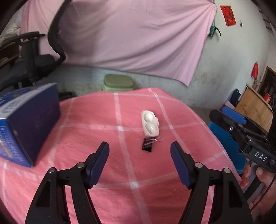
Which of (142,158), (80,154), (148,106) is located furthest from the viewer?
(148,106)

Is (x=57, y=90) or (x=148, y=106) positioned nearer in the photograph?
(x=57, y=90)

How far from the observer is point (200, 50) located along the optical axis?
81.8 cm

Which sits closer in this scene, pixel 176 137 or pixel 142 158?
pixel 142 158

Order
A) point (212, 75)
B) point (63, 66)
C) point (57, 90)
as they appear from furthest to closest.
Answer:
point (212, 75), point (63, 66), point (57, 90)

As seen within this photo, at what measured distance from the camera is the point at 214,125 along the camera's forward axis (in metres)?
0.373

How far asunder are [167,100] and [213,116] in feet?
0.554

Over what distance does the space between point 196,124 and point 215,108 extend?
190.3 cm

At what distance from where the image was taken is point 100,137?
0.151 meters

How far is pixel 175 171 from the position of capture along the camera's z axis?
5.05 inches

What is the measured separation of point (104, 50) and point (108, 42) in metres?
0.074

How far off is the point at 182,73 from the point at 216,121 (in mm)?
1078

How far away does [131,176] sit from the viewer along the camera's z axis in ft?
0.374

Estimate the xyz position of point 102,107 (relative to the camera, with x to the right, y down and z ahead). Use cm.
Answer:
(-7.0, -0.9, 20.7)

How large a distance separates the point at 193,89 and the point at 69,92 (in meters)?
1.457

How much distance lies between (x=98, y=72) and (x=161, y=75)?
0.597m

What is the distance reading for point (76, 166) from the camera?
0.066 metres

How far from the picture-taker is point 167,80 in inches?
43.23

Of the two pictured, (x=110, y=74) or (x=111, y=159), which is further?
(x=110, y=74)

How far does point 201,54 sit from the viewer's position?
36.74 inches

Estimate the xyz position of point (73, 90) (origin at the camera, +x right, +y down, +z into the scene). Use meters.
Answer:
(-0.646, -0.229, 0.935)

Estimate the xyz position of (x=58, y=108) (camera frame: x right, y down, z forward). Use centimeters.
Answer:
(-15.8, -0.9, 17.2)

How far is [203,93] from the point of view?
1.333 m
